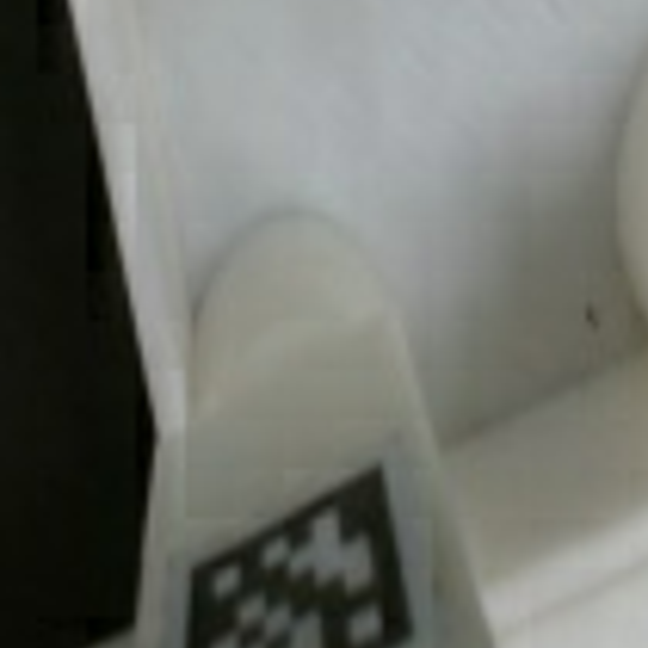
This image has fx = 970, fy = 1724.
range to the spot at column 398, row 589 - 9 cm
distance camera to the spot at column 163, row 3 - 14 cm
the notched white slab at column 398, row 15 or the spot at column 398, row 428 farther away - the notched white slab at column 398, row 15
